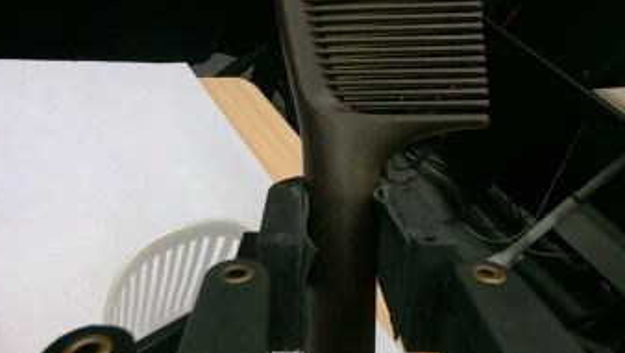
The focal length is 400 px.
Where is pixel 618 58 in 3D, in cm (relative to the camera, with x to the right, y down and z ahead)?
(84.4, -32.7, 112.5)

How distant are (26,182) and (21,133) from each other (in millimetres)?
52

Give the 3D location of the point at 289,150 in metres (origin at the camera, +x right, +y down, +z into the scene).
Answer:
(-0.026, -0.028, 0.444)

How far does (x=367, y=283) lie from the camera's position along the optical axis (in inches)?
3.47

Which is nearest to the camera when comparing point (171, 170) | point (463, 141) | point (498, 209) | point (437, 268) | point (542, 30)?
point (437, 268)

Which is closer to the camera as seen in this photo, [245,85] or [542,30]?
[245,85]

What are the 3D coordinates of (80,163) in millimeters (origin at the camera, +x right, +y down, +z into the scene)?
(-182, -10, 311)

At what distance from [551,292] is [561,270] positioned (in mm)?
178

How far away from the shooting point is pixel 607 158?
1.299 m

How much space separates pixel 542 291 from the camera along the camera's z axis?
1.465 m

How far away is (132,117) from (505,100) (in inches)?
51.18

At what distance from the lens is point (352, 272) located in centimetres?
8.7

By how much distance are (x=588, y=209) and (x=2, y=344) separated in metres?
1.494

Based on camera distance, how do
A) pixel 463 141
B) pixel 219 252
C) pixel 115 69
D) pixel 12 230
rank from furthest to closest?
pixel 463 141
pixel 115 69
pixel 12 230
pixel 219 252

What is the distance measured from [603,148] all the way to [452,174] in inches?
20.63

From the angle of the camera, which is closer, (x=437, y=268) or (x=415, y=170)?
(x=437, y=268)

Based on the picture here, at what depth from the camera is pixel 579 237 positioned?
51.32 inches

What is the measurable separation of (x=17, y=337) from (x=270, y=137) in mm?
293

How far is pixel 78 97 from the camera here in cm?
36.4

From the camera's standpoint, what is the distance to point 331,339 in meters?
0.086

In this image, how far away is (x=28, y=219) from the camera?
26.2cm

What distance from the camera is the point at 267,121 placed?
47.1 cm

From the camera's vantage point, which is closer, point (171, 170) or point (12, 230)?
point (12, 230)
